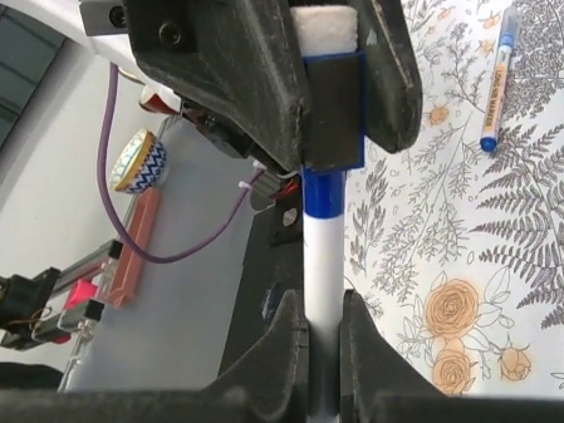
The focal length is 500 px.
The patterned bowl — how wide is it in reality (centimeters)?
8.1 centimeters
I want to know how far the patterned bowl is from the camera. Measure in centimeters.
79.2 centimeters
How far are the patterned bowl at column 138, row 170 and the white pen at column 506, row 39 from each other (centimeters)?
61.2 centimeters
